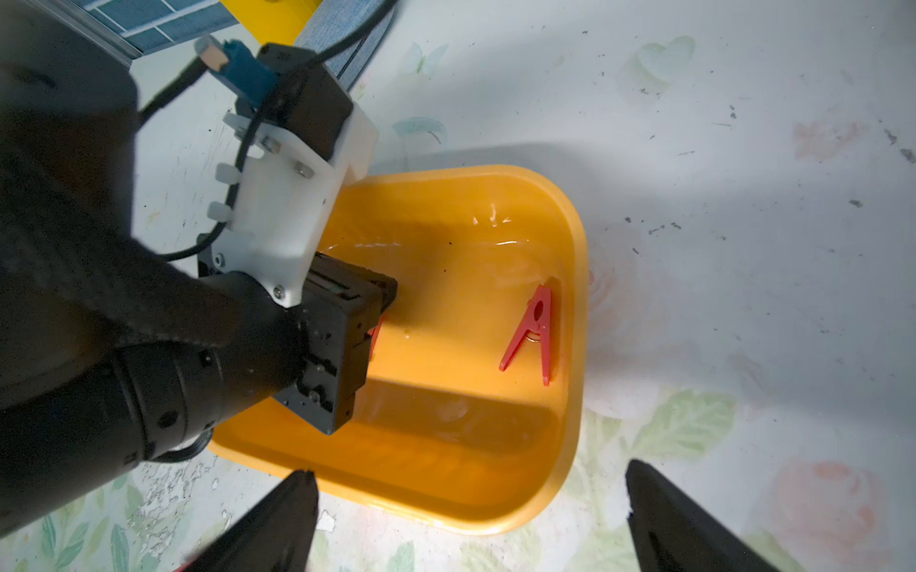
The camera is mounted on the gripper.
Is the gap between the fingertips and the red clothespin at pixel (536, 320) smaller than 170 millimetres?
Yes.
